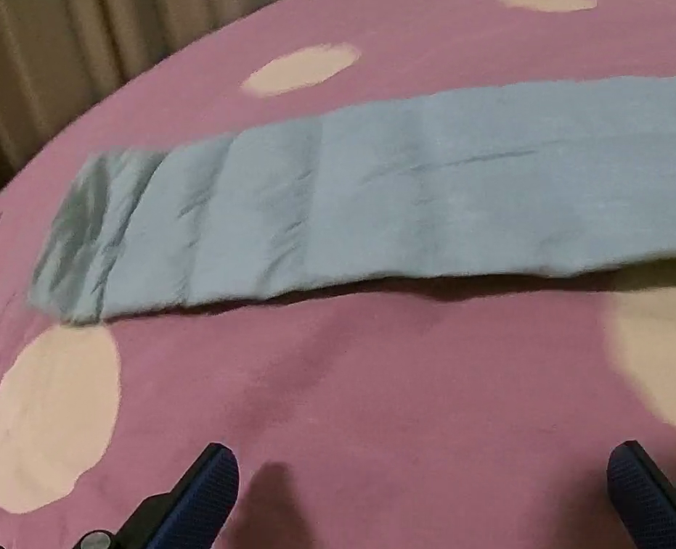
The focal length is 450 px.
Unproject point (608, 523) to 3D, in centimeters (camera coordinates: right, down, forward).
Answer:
(6.6, 6.2, 8.5)

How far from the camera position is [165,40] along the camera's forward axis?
0.631 meters

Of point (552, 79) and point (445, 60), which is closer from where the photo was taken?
point (552, 79)

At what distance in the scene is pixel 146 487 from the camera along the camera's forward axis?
12.9 centimetres

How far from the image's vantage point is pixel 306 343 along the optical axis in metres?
0.151

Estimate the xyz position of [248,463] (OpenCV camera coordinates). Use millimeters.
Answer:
(-29, 56, 126)

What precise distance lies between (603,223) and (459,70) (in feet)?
0.630

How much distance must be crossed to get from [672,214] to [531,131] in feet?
0.270

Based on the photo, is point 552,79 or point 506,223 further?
point 552,79

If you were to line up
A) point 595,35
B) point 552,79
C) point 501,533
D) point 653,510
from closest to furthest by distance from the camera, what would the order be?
point 653,510 → point 501,533 → point 552,79 → point 595,35

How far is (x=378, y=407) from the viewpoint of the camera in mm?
128

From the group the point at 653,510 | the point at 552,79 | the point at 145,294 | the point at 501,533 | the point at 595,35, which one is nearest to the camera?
the point at 653,510

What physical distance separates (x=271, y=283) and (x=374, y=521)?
94mm

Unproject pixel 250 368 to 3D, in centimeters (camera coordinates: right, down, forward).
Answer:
(-3.1, 3.1, 15.1)

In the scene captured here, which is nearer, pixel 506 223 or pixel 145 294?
pixel 506 223

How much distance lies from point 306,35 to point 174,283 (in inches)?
14.69

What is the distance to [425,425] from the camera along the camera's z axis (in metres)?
0.120

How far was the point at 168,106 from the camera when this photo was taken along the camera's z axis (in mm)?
407

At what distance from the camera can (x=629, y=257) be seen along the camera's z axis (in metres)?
0.126

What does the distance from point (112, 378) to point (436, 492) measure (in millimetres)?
137

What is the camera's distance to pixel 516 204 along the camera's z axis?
0.160m

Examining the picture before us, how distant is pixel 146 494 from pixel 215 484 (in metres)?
0.053

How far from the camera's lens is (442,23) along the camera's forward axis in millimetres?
377
